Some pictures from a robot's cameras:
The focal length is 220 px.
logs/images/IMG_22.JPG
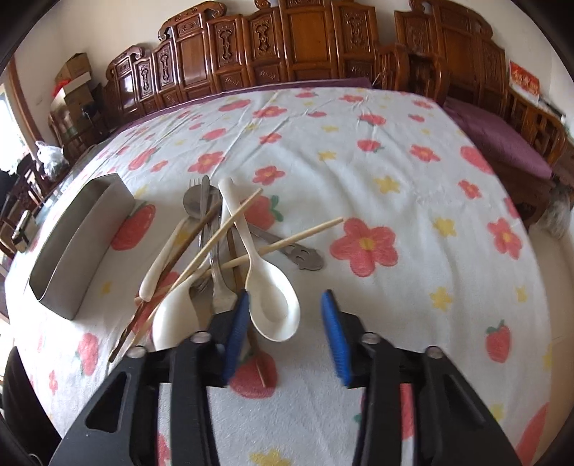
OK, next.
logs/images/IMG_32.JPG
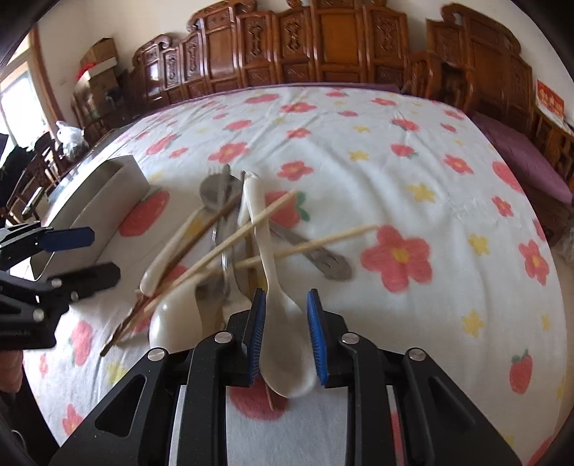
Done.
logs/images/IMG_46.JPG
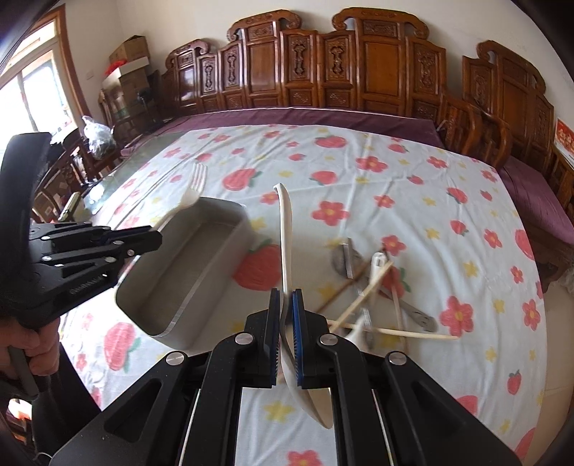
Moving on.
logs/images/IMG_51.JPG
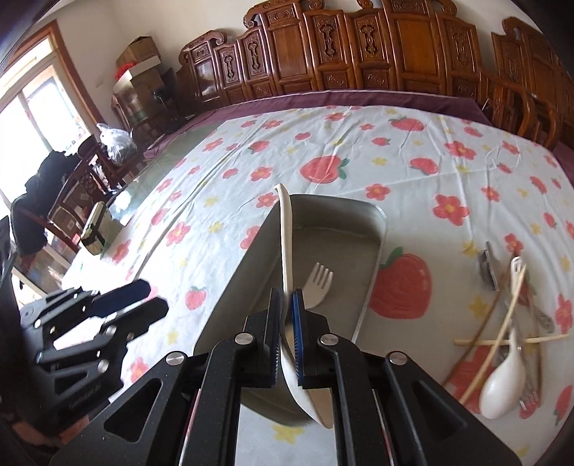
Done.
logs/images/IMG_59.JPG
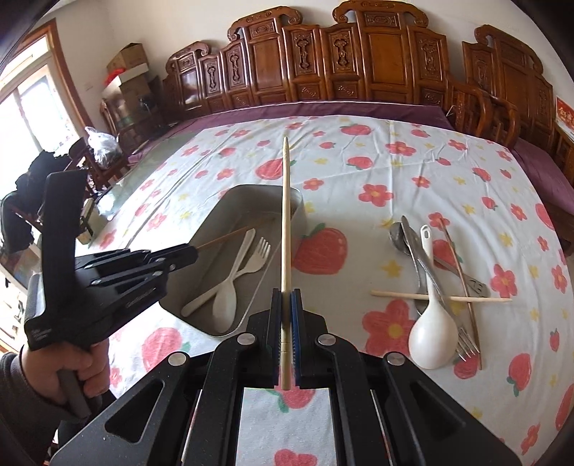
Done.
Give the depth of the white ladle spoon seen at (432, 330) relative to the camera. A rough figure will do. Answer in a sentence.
The camera is 16 centimetres from the white ladle spoon seen at (432, 330).
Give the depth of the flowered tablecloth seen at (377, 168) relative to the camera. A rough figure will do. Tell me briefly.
Looks like 37 centimetres.
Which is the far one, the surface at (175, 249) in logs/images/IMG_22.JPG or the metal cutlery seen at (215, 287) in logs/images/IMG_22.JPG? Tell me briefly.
The surface at (175, 249) in logs/images/IMG_22.JPG, I'd say.
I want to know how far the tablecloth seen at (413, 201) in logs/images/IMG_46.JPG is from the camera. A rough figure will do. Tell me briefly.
About 34 centimetres from the camera.
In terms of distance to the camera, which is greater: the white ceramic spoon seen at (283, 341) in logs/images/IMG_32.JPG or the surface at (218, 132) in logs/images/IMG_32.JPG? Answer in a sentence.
The surface at (218, 132) in logs/images/IMG_32.JPG is more distant.
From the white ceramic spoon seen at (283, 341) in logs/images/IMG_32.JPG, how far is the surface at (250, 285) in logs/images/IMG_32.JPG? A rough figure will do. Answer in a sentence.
That's roughly 4 centimetres.
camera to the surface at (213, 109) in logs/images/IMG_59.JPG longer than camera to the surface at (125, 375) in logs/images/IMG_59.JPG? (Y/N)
Y
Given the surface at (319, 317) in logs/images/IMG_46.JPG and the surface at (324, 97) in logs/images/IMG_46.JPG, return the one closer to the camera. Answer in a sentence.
That's the surface at (319, 317) in logs/images/IMG_46.JPG.
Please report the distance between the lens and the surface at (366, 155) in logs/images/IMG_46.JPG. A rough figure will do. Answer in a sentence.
That's 45 centimetres.
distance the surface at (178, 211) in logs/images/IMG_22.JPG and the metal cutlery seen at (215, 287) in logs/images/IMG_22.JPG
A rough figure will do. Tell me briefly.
Approximately 12 centimetres.
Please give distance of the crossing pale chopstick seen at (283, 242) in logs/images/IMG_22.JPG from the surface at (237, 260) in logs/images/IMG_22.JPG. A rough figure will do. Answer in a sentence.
My estimate is 4 centimetres.
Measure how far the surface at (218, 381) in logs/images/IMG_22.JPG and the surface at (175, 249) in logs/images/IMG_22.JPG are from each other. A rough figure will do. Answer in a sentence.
The distance is about 16 centimetres.
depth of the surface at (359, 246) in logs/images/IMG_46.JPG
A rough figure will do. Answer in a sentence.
The surface at (359, 246) in logs/images/IMG_46.JPG sits about 29 centimetres away.
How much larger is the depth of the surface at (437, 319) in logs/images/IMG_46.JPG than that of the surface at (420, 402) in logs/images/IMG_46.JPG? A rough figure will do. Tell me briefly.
Looks like 16 centimetres.
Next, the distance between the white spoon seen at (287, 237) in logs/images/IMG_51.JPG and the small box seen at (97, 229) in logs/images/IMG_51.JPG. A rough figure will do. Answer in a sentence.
It comes to 59 centimetres.
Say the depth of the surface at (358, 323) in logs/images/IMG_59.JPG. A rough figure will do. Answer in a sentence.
The depth is 21 centimetres.
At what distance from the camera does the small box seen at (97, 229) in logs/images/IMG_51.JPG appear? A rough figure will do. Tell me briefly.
43 centimetres, roughly.
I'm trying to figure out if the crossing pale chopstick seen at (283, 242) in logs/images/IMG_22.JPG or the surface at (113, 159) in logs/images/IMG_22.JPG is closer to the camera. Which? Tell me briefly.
The crossing pale chopstick seen at (283, 242) in logs/images/IMG_22.JPG.
